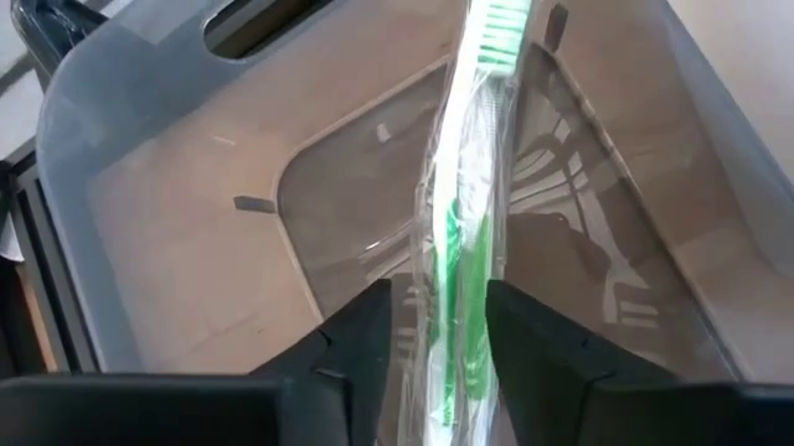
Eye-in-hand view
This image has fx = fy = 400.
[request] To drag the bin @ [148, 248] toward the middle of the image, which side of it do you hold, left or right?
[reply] Right.
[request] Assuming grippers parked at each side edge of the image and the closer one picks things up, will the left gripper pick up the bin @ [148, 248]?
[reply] Yes.
